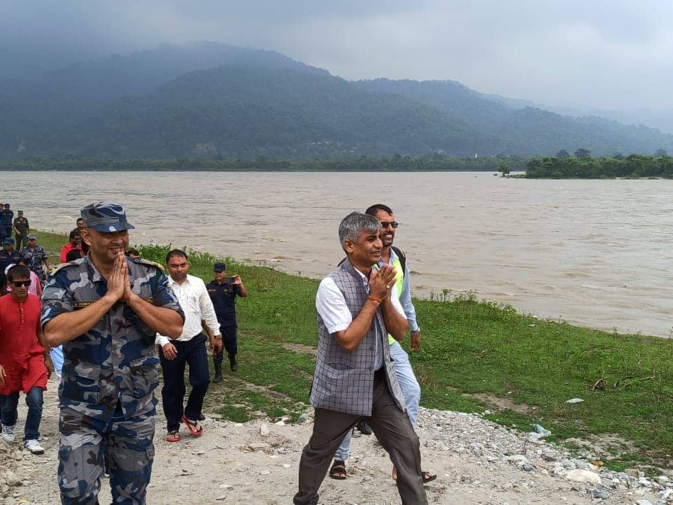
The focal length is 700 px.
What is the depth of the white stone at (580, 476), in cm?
554.7
